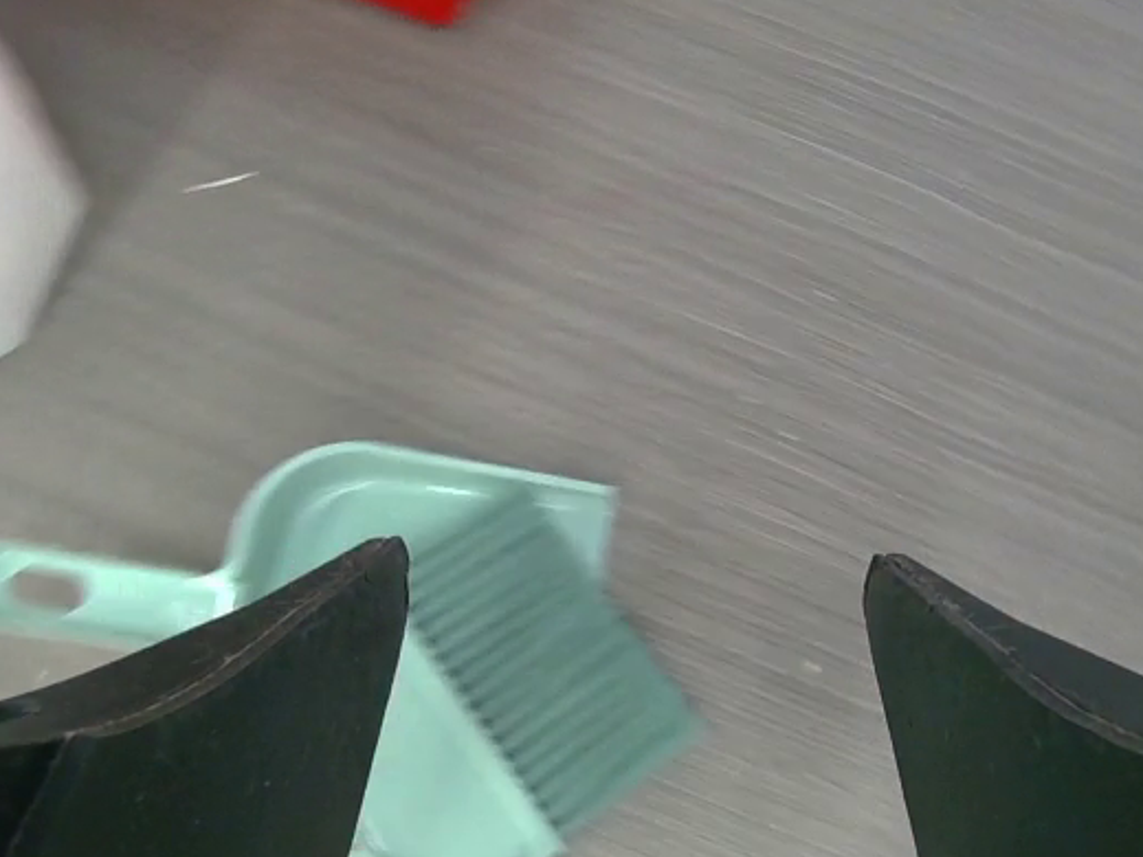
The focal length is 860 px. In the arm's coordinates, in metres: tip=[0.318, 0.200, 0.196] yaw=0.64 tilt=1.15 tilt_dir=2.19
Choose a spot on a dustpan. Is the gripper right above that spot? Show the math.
Dustpan: pixel (322, 513)
Spot straight below the gripper: (615, 642)
Offset right in the image: about -0.112 m
Offset up in the image: about 0.046 m
Image right, in the arm's axes = (cos(yaw), sin(yaw)) = (cos(0.64), sin(0.64)) = (0.802, 0.597)
Image up, in the arm's axes = (-sin(yaw), cos(yaw)) = (-0.597, 0.802)
Move = offset right * image right + offset up * image up = -0.112 * (0.802, 0.597) + 0.046 * (-0.597, 0.802) = (-0.117, -0.030) m
Goal = tip + move = (0.318, 0.200) + (-0.117, -0.030) = (0.201, 0.170) m
Length of the move = sqrt((-0.117)^2 + (-0.030)^2) = 0.121 m
Lined up (within 0.02 m)? 0.121 >= 0.02, so no
